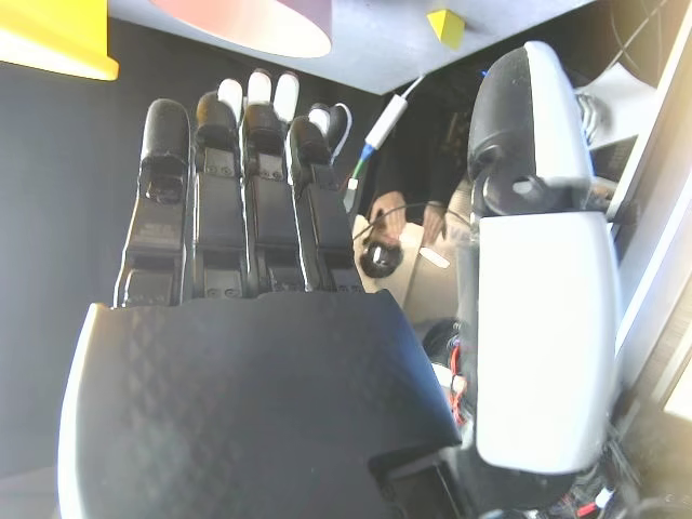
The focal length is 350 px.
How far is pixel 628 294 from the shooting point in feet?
1.233

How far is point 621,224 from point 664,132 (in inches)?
4.30

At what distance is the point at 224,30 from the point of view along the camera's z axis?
0.317 meters

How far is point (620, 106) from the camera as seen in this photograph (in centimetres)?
85.4

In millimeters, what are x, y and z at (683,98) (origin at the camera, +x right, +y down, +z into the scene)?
(367, -196, 349)

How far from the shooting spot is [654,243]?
1.170 ft

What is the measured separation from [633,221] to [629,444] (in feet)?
0.813

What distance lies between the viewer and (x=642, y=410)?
0.334 meters

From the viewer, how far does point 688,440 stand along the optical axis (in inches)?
11.70

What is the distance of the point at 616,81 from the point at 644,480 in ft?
2.988

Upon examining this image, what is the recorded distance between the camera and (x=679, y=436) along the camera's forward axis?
303 millimetres

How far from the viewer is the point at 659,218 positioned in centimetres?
35.6

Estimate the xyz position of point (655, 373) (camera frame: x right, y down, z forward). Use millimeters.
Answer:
(313, 97, 333)

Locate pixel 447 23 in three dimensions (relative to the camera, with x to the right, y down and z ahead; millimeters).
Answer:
(100, -258, 337)

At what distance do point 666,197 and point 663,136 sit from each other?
0.247ft

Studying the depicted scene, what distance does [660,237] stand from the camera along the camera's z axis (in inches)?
13.84
